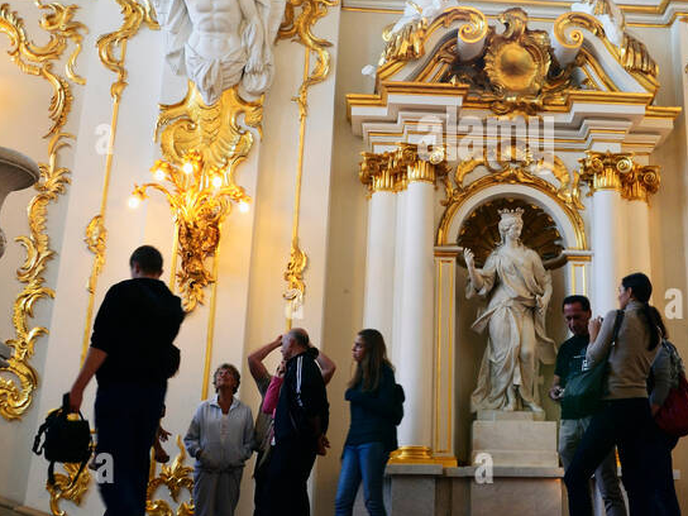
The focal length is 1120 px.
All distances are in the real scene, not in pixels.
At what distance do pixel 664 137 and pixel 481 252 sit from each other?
5.37ft

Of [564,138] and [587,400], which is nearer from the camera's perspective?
[587,400]

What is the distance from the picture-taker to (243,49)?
7.86 metres

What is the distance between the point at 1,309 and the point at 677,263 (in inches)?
184

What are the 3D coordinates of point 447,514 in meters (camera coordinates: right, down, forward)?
(0.65, 1.60, 7.09)

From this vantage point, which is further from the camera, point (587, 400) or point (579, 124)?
point (579, 124)

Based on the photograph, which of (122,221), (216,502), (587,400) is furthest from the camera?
(122,221)

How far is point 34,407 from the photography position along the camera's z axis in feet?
24.9

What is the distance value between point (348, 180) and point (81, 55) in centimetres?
217

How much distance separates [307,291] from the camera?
7.62 m

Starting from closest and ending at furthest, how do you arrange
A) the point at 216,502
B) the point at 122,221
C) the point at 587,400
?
1. the point at 587,400
2. the point at 216,502
3. the point at 122,221

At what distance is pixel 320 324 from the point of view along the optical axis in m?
7.56

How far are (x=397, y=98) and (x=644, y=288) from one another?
3180 mm

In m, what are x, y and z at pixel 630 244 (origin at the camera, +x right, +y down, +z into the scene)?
(2.00, -0.09, 7.67)

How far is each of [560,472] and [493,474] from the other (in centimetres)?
42

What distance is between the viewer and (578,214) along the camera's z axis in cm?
785

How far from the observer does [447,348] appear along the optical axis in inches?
300

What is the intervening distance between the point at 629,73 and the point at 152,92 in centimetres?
341

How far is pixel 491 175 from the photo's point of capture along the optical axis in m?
7.99

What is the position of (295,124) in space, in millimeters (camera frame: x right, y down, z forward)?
(-334, -945, 7994)

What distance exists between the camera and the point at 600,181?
25.6ft

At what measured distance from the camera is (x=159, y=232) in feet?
25.1

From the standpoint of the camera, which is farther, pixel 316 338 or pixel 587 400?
pixel 316 338
